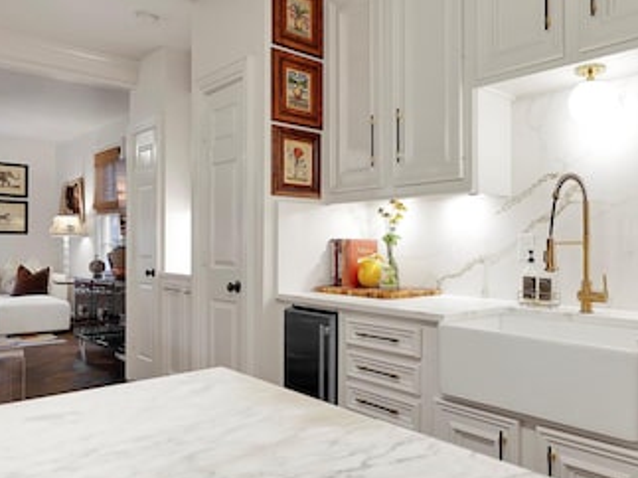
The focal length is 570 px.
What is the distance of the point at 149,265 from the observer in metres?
4.87

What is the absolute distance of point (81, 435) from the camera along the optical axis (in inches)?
33.5

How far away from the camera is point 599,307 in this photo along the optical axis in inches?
84.4

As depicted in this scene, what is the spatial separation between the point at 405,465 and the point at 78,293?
7.12 meters

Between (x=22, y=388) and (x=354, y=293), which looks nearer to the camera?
(x=354, y=293)

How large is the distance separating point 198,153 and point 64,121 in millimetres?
4801

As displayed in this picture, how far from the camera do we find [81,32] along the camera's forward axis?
4465 mm

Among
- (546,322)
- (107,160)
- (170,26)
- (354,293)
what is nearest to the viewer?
(546,322)

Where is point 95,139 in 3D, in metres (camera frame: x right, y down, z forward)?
(-2.77, -1.27, 8.05)

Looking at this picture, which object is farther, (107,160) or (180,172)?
(107,160)

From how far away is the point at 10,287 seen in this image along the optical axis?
8386mm

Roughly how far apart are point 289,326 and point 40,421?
1988mm

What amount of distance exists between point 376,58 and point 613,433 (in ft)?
6.81

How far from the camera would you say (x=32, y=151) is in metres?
9.22

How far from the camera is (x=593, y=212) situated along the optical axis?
2.19 m

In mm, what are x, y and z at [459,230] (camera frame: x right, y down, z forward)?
(714, -44, 2778)

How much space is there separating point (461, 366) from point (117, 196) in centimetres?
591

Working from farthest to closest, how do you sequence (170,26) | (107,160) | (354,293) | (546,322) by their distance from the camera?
(107,160) → (170,26) → (354,293) → (546,322)

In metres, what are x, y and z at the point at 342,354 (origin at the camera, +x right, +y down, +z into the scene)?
(0.12, 0.52, 2.55)

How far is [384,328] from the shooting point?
2.32m

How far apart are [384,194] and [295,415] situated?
2.00 metres

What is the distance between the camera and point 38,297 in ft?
25.0
